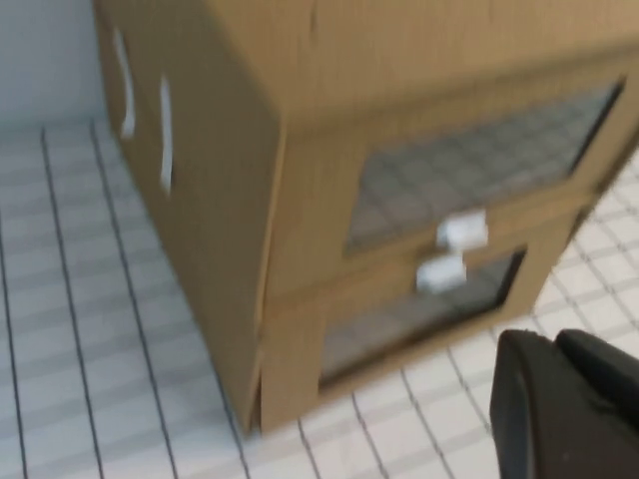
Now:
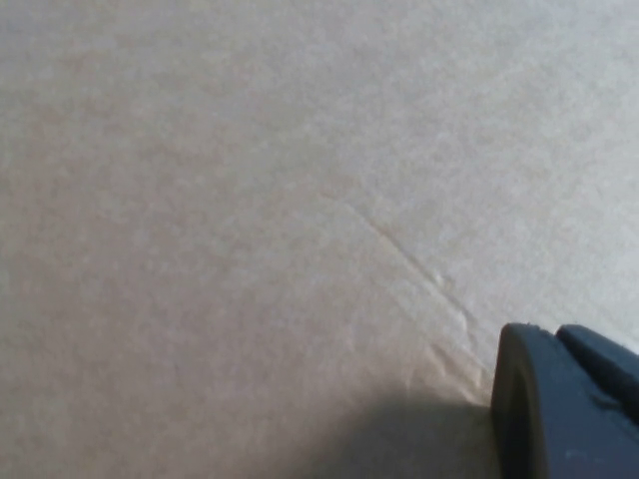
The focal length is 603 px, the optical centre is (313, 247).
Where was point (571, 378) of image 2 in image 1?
on the gripper
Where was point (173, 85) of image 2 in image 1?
out of view
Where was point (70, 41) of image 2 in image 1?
out of view
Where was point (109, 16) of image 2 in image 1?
out of view
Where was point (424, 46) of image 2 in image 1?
out of view
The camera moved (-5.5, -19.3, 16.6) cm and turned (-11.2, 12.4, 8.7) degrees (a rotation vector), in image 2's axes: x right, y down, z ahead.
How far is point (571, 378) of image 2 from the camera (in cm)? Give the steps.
In image 1: it moves with the camera, so can't triangulate
Depth ≈ 9.3 cm
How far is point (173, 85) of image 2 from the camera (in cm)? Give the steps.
In image 1: out of view, so can't triangulate
Depth ≈ 20.5 cm
